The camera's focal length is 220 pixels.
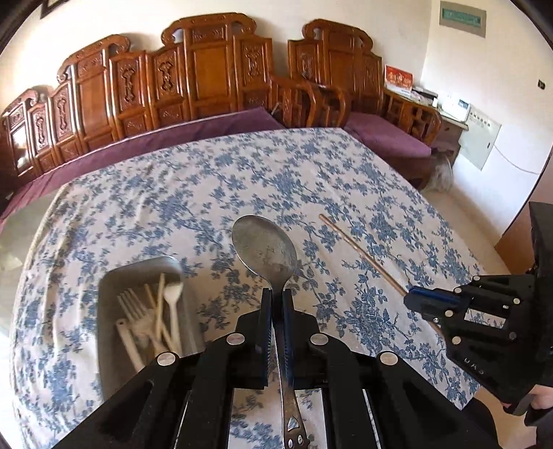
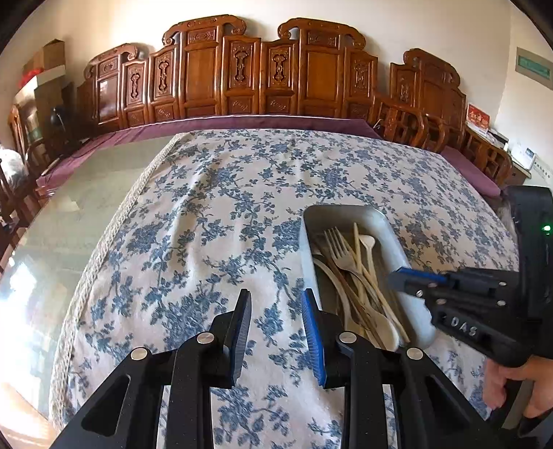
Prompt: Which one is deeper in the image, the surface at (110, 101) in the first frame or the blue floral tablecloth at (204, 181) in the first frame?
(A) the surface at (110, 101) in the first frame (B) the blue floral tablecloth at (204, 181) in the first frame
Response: A

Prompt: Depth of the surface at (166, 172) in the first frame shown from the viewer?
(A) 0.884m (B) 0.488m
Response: B

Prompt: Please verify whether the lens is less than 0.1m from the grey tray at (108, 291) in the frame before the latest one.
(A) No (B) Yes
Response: A

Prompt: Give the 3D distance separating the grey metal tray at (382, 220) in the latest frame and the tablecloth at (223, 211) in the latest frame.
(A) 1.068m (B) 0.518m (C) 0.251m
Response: C

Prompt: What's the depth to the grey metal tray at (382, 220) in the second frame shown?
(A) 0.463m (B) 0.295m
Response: B

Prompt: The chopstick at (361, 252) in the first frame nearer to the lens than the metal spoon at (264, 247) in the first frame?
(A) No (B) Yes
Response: A

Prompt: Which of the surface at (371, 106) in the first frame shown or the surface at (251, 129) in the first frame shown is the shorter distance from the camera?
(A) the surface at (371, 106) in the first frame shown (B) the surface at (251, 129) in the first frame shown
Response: B

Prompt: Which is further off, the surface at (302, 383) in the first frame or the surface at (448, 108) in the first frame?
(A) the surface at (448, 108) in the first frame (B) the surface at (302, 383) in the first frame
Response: A

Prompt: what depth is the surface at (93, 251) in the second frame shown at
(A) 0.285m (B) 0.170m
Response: A

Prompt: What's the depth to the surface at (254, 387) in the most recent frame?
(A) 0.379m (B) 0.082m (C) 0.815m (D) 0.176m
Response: D

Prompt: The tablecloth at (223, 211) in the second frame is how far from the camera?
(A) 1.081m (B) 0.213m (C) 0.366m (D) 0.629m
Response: C

